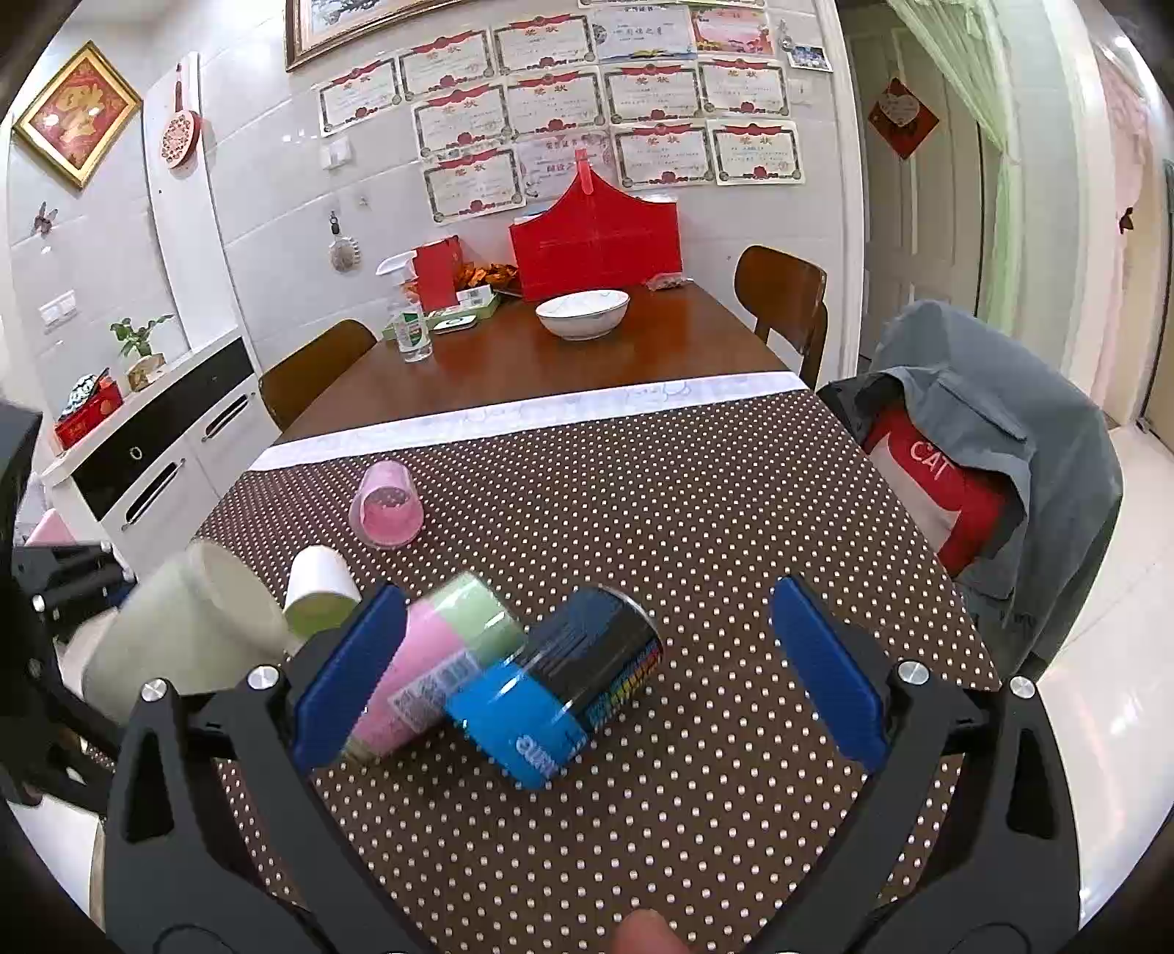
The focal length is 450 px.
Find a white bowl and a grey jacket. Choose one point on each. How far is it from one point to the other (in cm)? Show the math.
White bowl: pixel (580, 316), depth ≈ 72.7 cm
Grey jacket: pixel (976, 392), depth ≈ 43.9 cm
Gap in the image plane ≈ 55.3 cm
Depth gap = 72.7 − 43.9 = 28.8 cm
Distance = √(gap in the image plane² + depth gap²) = √(55.3² + 28.8²) = 62.4 cm
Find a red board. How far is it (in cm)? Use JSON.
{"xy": [601, 236], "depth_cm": 100.9}
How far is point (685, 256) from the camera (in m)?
1.226
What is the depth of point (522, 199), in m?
1.131
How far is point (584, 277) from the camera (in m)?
1.071
